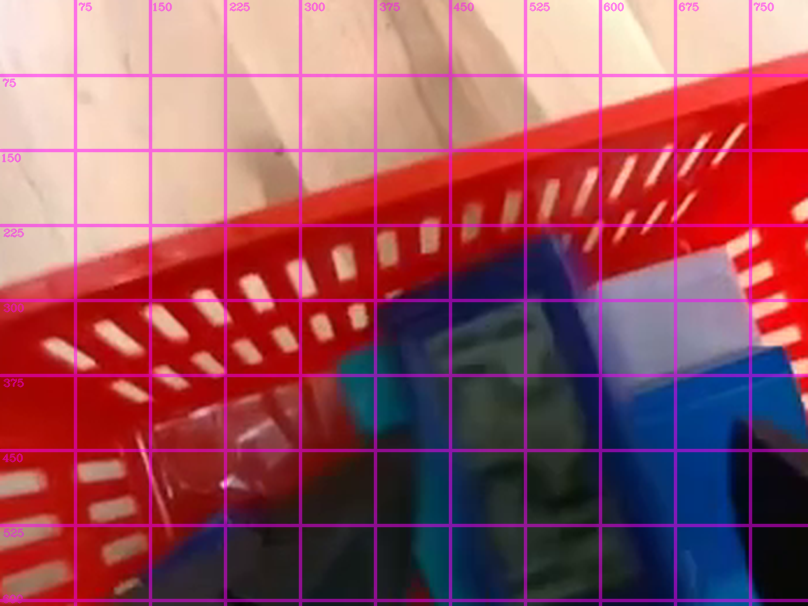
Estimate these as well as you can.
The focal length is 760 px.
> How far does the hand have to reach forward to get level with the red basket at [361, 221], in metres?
0.013 metres.
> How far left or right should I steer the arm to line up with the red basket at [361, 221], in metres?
Left 0.033 metres.
